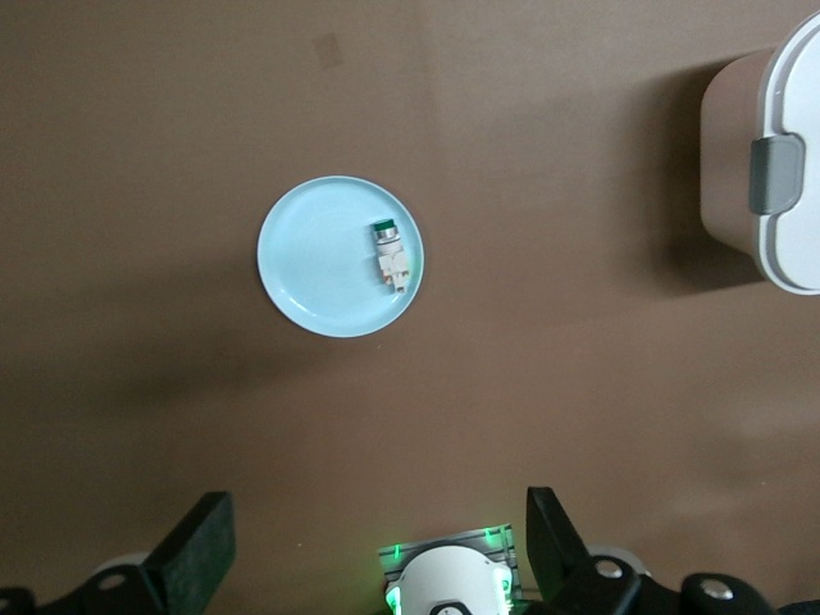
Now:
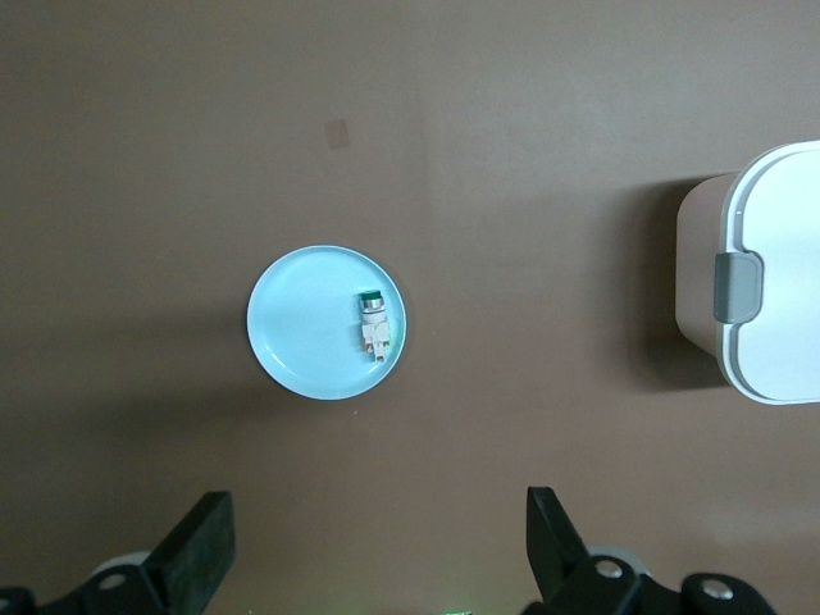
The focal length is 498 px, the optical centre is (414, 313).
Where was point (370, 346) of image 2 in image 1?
[389, 278]
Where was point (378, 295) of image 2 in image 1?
[391, 224]
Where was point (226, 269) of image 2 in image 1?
[229, 213]
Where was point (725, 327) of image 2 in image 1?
[762, 219]
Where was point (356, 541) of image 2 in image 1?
[393, 470]
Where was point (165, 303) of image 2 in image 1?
[171, 255]
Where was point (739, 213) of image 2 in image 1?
[779, 93]
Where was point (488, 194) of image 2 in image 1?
[498, 102]
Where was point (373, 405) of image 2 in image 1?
[396, 337]
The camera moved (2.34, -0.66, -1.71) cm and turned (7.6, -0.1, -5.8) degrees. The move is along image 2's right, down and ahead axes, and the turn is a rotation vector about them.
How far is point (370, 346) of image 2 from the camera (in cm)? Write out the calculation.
Match in image 1: (389, 278)
Lens distortion: small
Corrected for the turn = (389, 278) rotated by (-7.6, 0.1, 5.8) degrees = (390, 342)
Parallax in x = 390 - 370 = 20 px
Pixels from centre = 390 - 414 = -24 px
Depth = (focal length * move right - pixels from centre * move ahead) / parallax = (498 * 2.34 - (-24) * (-1.71)) / 20 = (1165.32 - 41.04) / 20 = 1124.28 / 20 = 56.2 cm
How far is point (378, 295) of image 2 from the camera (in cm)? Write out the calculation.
Match in image 1: (391, 224)
Lens distortion: small
Corrected for the turn = (391, 224) rotated by (-7.6, 0.1, 5.8) degrees = (398, 289)
Parallax in x = 398 - 378 = 20 px
Pixels from centre = 398 - 414 = -16 px
Depth = (focal length * move right - pixels from centre * move ahead) / parallax = (498 * 2.34 - (-16) * (-1.71)) / 20 = (1165.32 - 27.36) / 20 = 1137.96 / 20 = 56.9 cm
